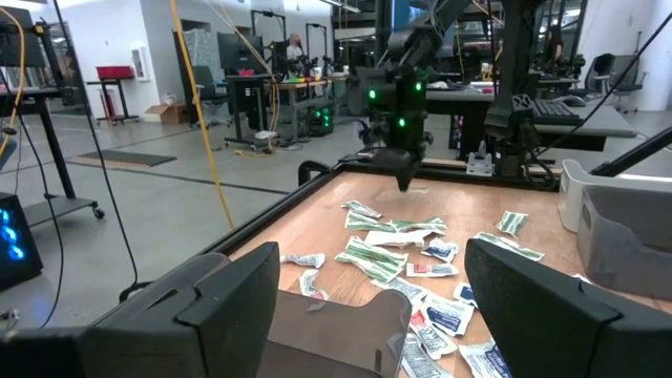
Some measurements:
### For this image, is pixel <587, 352> less than 10 cm away from the camera?
yep

### When you look at this photo, can you tell me which of the two, pixel <498, 254> or pixel <366, 305>, is positioned farther away from the camera that took it?
pixel <366, 305>

### distance camera pixel <170, 307>
Use cm. No need to be exact. Number only.
7

### If you measured from the camera, how much farther would pixel <143, 86> be than pixel <64, 185>, in cm? No need to be exact. Number only.
247

### Judging from the image, how far is pixel <498, 254> from pixel <143, 86>, in cm? No need to be exact. Number only.
599

### What's the straight distance from pixel <587, 352> over to pixel <366, 305>, in cm? No need to be exact. Number only.
31

